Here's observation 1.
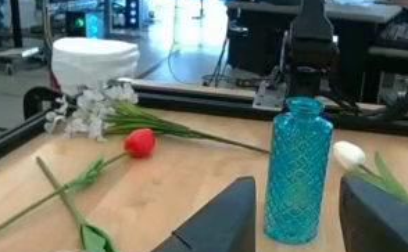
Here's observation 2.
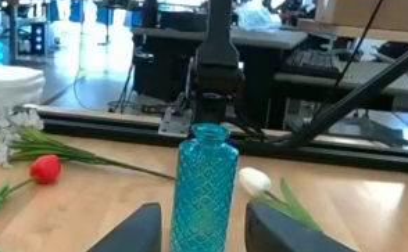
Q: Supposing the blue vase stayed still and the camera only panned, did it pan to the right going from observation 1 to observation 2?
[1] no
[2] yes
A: [2] yes
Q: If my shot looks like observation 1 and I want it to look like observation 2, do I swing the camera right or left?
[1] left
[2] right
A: [2] right
